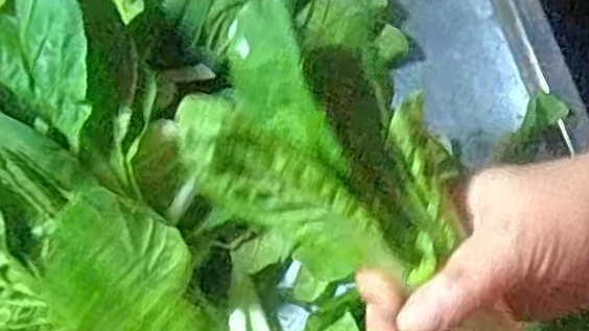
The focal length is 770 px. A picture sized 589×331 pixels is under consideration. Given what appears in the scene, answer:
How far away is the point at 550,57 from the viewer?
0.497 metres

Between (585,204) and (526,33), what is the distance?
0.757 ft

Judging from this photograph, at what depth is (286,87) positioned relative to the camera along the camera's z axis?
11.34 inches

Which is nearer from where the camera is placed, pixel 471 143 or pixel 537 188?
pixel 537 188

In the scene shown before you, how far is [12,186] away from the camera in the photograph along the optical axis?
381mm

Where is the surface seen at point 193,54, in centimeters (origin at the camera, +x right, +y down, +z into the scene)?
(-6.5, -7.1, 50.0)

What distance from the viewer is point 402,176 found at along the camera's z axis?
12.02 inches

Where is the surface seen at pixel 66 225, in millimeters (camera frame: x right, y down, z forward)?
(-115, 30, 397)

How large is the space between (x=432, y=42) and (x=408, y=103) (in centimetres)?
24.4

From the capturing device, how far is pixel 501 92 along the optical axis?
520mm

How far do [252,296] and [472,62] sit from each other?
21.8cm

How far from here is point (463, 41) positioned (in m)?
0.533

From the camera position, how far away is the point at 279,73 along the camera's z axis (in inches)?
11.40

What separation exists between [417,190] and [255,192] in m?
0.064

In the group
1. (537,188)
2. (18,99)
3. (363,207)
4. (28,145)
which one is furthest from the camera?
(18,99)

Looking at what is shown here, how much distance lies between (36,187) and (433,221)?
0.655 ft

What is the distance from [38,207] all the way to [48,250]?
0.023 metres

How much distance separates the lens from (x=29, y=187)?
1.264ft

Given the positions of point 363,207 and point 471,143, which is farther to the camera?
point 471,143

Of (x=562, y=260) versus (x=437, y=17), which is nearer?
(x=562, y=260)

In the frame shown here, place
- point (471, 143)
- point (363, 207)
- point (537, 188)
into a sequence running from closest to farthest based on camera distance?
point (363, 207)
point (537, 188)
point (471, 143)

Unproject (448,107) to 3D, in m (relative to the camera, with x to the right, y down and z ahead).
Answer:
(0.105, -0.040, 0.524)

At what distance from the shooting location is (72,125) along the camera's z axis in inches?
15.89
